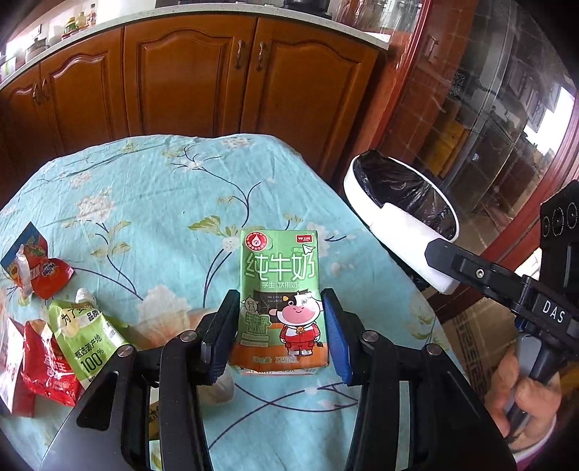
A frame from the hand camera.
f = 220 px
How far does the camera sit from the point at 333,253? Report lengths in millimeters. 227 mm
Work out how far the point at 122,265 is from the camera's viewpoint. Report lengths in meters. 0.172 m
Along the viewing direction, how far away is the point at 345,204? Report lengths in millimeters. 280 mm
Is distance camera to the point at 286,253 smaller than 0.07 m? No
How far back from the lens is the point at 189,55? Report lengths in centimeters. 50.3 cm
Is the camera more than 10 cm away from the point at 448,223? Yes
